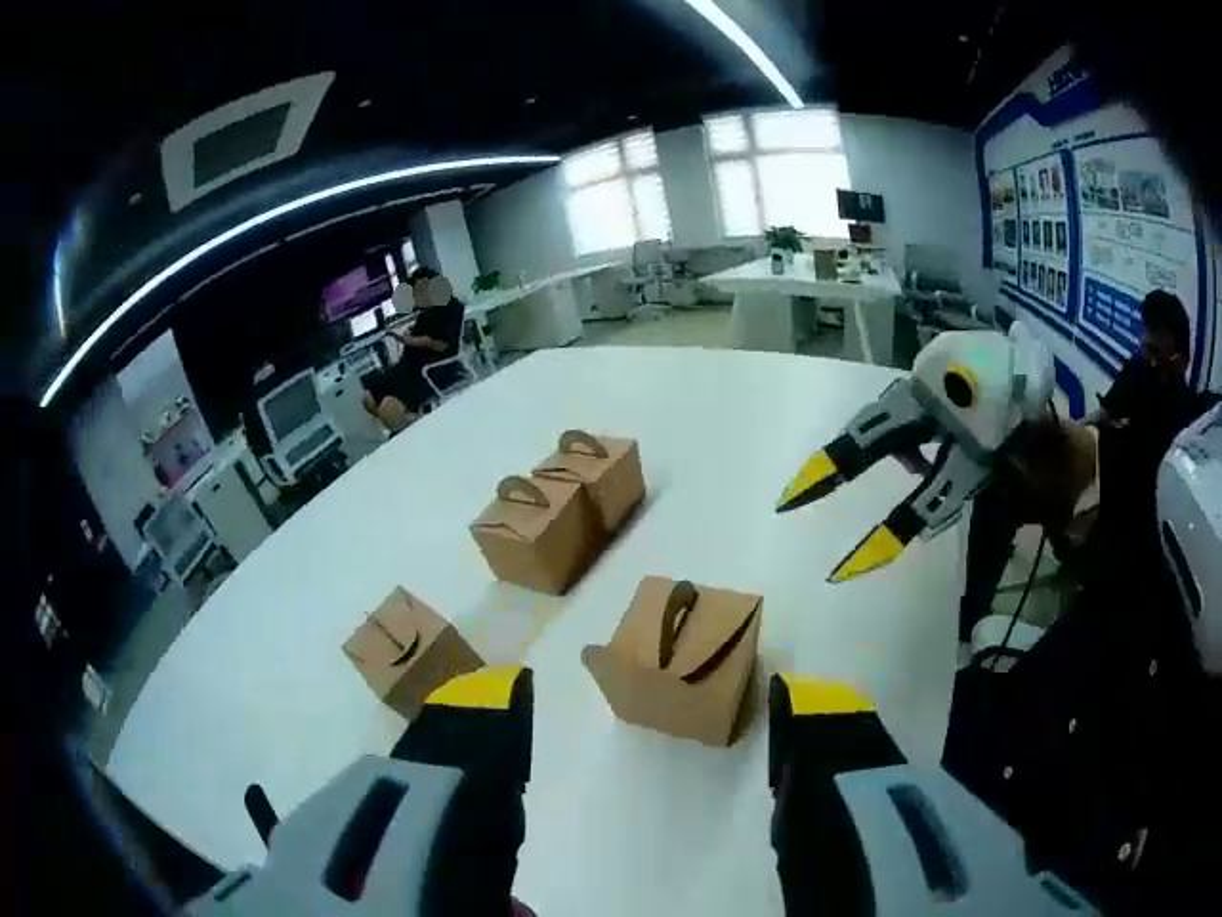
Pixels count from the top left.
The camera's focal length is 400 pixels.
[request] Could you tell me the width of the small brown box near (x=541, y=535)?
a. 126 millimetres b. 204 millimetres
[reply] a.
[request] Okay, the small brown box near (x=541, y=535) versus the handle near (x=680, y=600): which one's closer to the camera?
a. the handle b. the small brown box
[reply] a.
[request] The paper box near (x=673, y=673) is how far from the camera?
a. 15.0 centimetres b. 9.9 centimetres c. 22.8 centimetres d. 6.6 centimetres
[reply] c.
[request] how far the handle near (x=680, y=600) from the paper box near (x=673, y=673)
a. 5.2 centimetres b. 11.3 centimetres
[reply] a.
